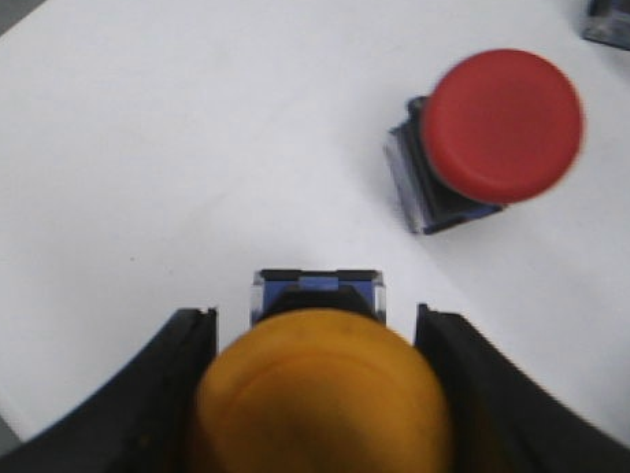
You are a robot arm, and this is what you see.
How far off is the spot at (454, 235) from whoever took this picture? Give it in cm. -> About 23.0 centimetres.
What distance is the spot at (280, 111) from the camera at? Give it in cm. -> About 23.1 centimetres.
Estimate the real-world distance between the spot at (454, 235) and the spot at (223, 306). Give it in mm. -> About 81 millimetres.
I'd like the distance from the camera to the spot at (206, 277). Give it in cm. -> About 22.5 centimetres.
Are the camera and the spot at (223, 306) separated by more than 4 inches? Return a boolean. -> True
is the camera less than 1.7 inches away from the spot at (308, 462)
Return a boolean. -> False
